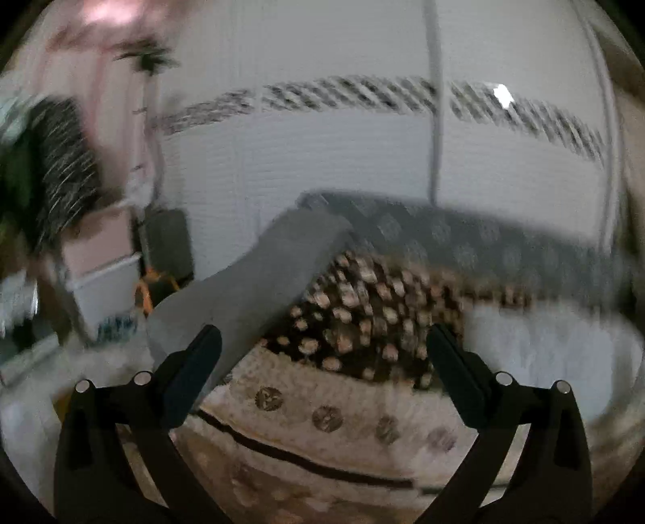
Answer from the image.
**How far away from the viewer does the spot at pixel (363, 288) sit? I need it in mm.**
roughly 719 mm

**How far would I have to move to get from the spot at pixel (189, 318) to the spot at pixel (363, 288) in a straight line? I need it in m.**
roughly 0.477 m

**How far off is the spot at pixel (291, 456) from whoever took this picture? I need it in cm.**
roughly 27.7 cm

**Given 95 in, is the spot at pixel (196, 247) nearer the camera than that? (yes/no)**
yes

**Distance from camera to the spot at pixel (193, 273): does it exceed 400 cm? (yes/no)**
no

